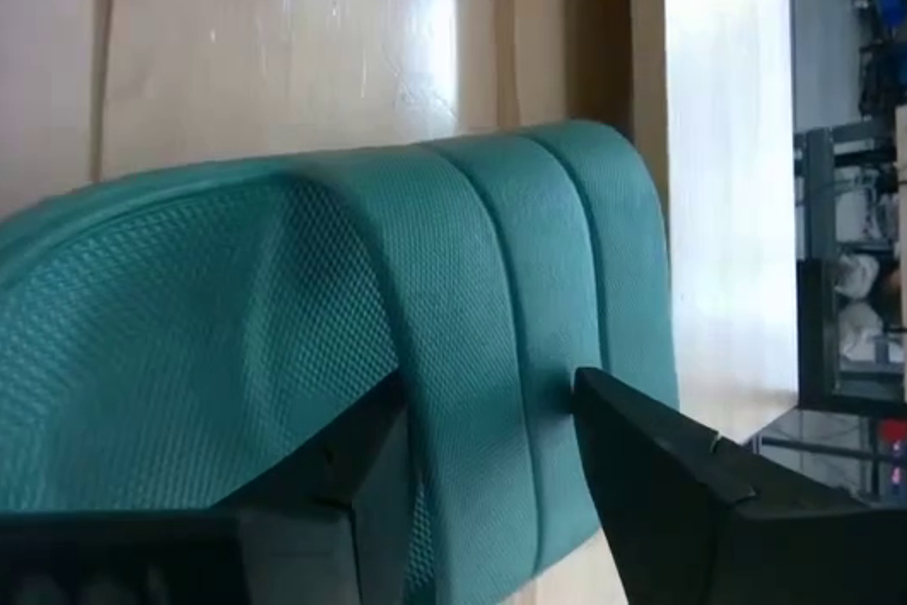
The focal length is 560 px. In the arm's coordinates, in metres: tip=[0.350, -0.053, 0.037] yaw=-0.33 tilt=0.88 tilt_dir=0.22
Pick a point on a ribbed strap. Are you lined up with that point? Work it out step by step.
Ribbed strap: at (496, 416)
Going straight down, the gripper lands at: (512, 386)
Gap right in the picture ≈ -0.009 m
Gap up in the picture ≈ -0.004 m
Picture right, in the arm's axes = (cos(yaw), sin(yaw)) = (cos(-0.33), sin(-0.33)) = (0.946, -0.324)
Picture up, in the arm's axes = (-sin(yaw), cos(yaw)) = (0.324, 0.946)
Move = gap right * picture right + gap up * picture up = -0.009 * (0.946, -0.324) + (-0.004) * (0.324, 0.946) = (-0.010, -0.001) m
Target = tip + move = (0.350, -0.053) + (-0.010, -0.001) = (0.340, -0.054) m
Length of the move = sqrt((-0.010)^2 + (-0.001)^2) = 0.010 m
Lined up (within 0.02 m)? 0.010 < 0.02, so yes
